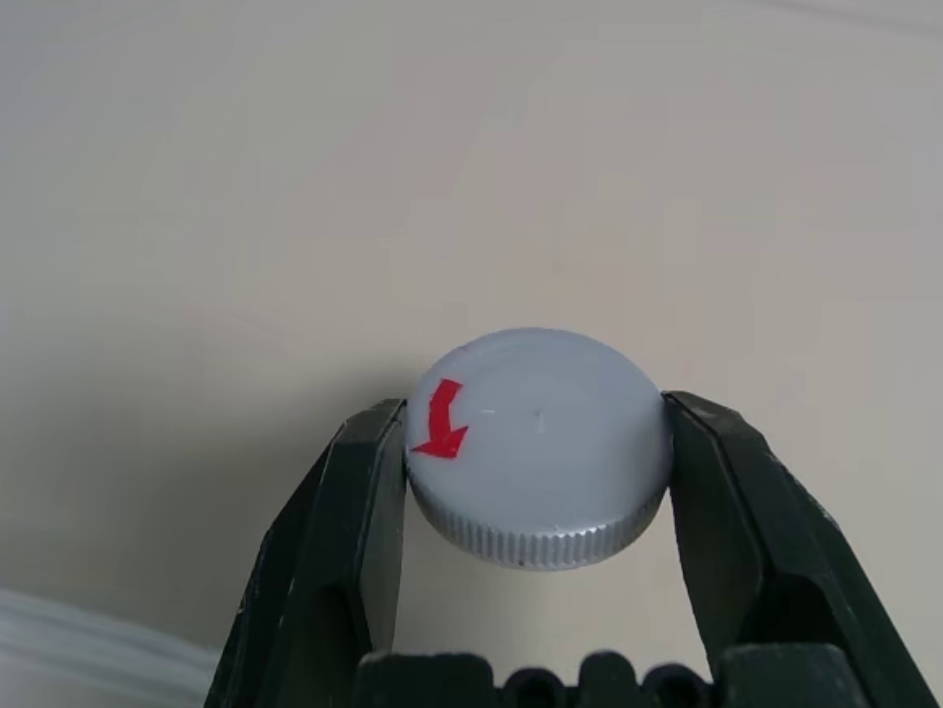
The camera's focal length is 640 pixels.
<question>Find the true width of the round grey cap. Give it in cm.</question>
<answer>4.7 cm</answer>
<question>Depth estimate for the round grey cap, please. Give it in cm.</question>
<answer>11.3 cm</answer>
